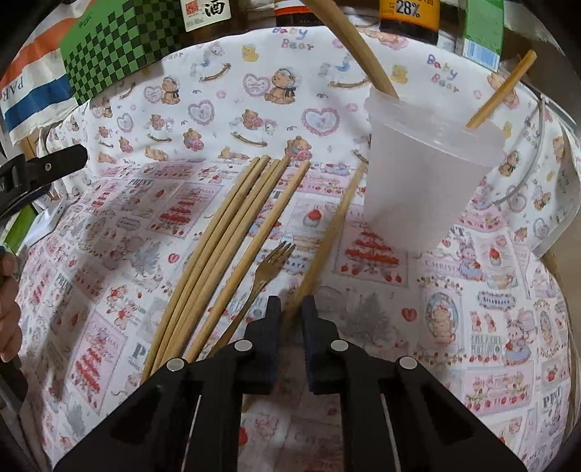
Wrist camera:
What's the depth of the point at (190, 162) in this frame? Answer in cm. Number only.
25.4
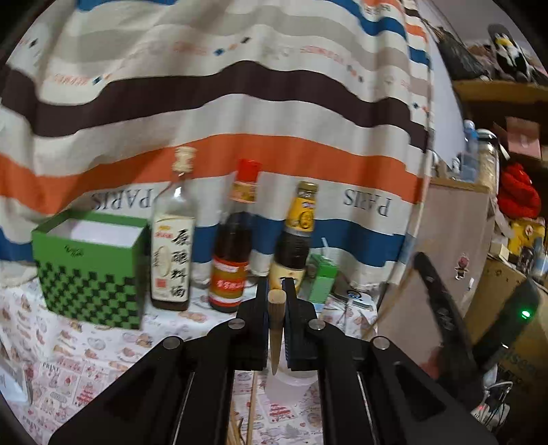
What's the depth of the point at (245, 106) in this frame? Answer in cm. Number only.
29.0
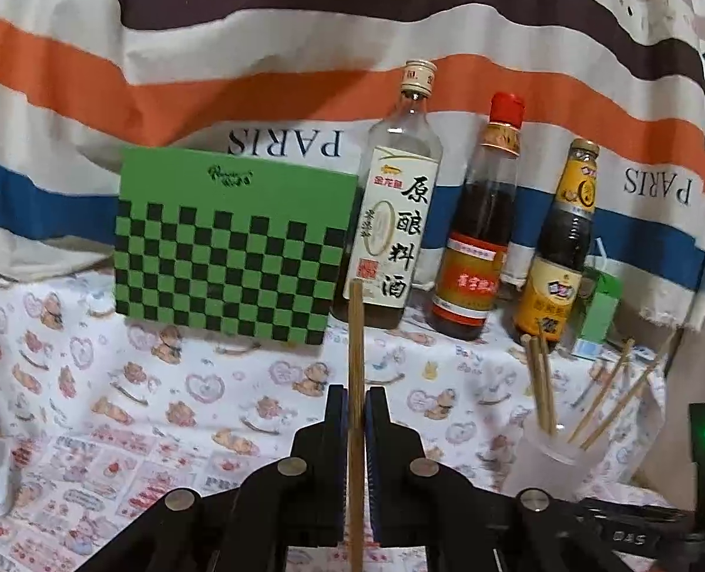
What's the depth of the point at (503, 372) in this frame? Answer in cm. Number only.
34.0
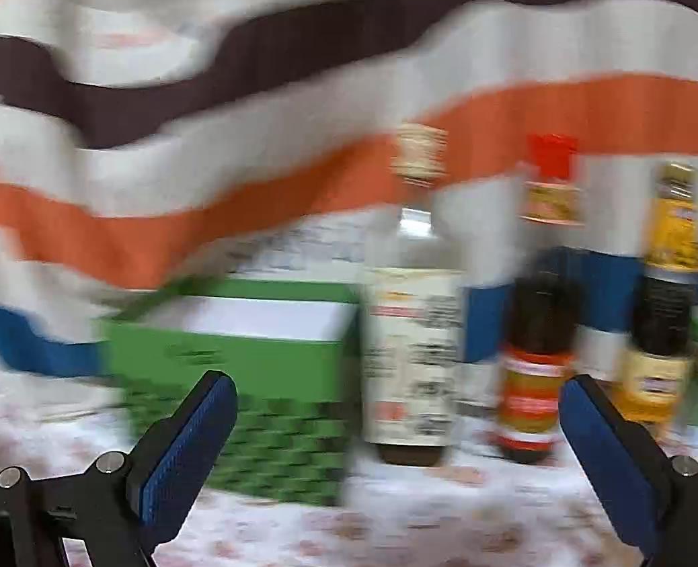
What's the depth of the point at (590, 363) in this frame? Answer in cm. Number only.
30.4
